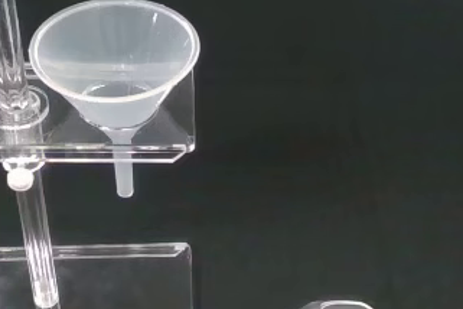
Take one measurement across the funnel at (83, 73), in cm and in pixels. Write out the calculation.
Physical span ~ 7.4 cm
Edges: (30, 47), (156, 108)
Span in the image = sqrt((156 - 30)**2 + (108 - 47)**2) = 140 px
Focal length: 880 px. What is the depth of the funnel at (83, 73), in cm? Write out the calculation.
Distance = focal length * physical span / span in the image = 880 * 7.4 / 140 = 46.5 cm
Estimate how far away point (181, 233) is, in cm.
65.0
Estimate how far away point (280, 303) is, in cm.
60.4
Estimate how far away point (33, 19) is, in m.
0.856
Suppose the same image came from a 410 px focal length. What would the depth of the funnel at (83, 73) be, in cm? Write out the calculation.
Distance = focal length * physical span / span in the image = 410 * 7.4 / 140 = 21.7 cm
